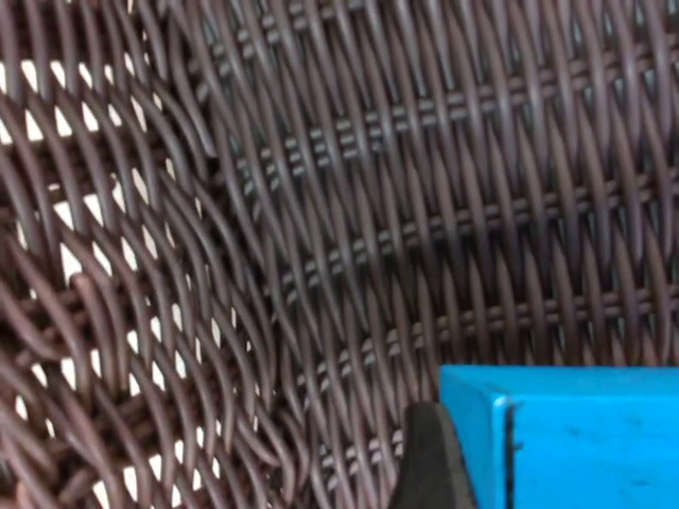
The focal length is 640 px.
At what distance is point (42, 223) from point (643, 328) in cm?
11.4

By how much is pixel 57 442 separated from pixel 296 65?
8.0cm

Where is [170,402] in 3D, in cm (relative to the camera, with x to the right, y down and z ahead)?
(-3.2, 2.5, 12.3)

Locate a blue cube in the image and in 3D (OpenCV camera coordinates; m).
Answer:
(578, 435), at (0.038, 0.026, 0.103)

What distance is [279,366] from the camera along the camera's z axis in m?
0.143

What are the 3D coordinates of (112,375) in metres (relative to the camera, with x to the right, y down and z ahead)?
(-0.039, 0.018, 0.112)

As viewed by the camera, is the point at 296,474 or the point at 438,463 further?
the point at 296,474

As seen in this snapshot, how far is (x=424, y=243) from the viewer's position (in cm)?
13.2

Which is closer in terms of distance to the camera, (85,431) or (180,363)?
(85,431)

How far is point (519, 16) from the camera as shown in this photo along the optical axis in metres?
0.121

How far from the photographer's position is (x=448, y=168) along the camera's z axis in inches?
5.06

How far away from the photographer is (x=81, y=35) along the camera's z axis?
0.391ft

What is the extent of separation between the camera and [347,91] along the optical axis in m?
0.127

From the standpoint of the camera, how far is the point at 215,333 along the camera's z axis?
135 millimetres

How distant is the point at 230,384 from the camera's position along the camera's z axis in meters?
0.133

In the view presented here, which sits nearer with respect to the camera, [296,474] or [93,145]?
[93,145]

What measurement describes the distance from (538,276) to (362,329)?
0.124ft

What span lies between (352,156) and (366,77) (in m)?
0.015
